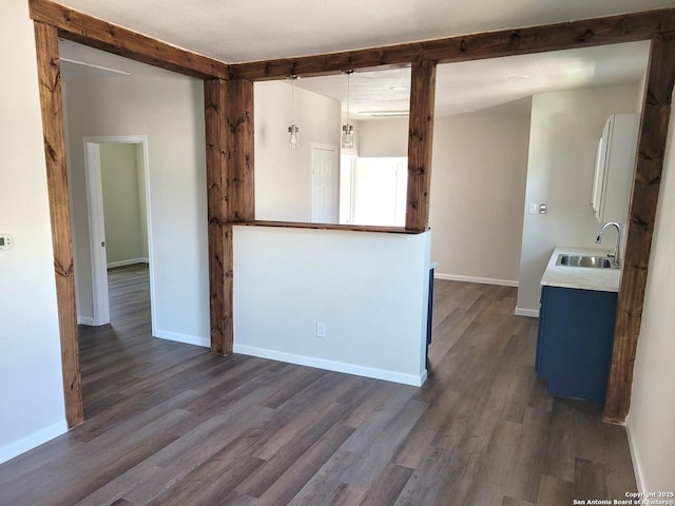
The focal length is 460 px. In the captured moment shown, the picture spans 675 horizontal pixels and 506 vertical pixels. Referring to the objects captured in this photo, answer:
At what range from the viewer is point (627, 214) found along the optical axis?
3096 mm

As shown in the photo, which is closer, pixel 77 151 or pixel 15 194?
pixel 15 194

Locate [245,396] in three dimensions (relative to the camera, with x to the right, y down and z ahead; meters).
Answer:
(-0.69, 1.08, 3.46)

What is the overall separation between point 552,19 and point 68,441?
3.95m

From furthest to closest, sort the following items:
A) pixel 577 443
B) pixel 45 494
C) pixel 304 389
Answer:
pixel 304 389 → pixel 577 443 → pixel 45 494

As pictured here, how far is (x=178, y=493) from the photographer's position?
93.0 inches

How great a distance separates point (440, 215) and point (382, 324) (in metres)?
4.29

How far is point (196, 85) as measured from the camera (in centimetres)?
422

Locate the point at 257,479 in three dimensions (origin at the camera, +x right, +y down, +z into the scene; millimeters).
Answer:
(-430, 1221, 2494)

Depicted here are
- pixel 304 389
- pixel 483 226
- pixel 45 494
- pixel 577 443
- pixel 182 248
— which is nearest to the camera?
pixel 45 494

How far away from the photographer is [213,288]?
14.0 ft

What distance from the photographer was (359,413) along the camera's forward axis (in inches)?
127

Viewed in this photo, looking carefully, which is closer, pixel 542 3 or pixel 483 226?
pixel 542 3

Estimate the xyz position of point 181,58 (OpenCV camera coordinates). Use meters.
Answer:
(-1.19, -1.49, 3.54)

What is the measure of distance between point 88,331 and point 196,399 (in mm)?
2313

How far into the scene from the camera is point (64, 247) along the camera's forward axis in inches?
111

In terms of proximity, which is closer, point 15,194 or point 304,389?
point 15,194

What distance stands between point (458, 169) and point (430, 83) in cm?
420

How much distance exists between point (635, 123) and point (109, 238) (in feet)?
26.7

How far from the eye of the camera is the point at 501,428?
3033 mm

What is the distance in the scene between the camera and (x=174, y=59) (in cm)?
348

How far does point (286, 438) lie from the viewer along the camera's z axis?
2.91 m

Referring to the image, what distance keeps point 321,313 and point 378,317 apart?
1.72 ft
